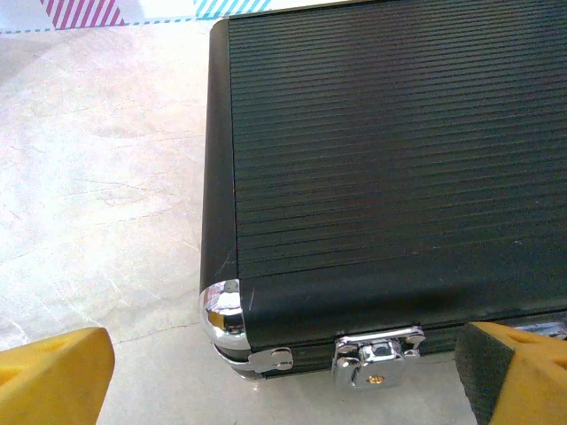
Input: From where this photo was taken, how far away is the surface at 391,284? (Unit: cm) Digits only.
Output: 9.4
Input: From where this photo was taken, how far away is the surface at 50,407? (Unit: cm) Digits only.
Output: 7.1
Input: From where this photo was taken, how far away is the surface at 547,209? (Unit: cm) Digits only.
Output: 10.4
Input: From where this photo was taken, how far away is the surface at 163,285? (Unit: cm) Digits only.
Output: 17.8
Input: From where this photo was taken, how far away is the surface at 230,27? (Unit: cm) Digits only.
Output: 20.1
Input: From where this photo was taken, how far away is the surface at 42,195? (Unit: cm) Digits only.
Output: 22.7
